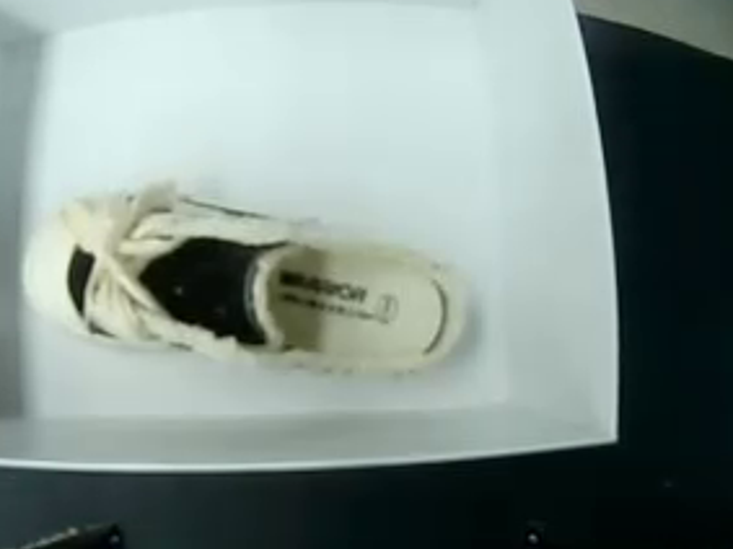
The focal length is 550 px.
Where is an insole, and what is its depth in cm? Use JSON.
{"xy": [343, 304], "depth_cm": 31.7}
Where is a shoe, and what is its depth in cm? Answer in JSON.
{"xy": [159, 268], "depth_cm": 27.6}
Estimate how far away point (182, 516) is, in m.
0.342
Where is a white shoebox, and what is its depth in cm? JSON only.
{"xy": [332, 45], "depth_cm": 33.8}
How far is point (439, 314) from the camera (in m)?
0.311
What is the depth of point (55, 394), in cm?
33.7
